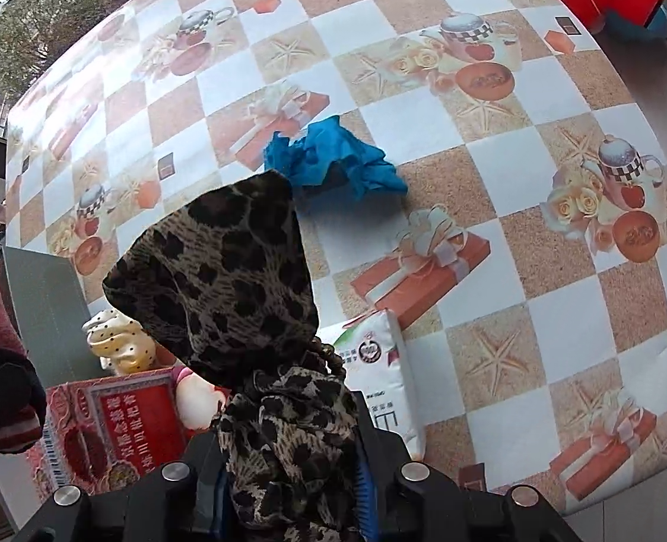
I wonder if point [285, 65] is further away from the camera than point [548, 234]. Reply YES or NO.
YES

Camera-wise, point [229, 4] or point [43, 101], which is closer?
point [229, 4]

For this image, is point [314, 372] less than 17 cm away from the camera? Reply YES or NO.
YES

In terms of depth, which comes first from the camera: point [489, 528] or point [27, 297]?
point [489, 528]

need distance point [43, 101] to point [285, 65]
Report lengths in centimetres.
42.3

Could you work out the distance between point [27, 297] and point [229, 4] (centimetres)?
38.2

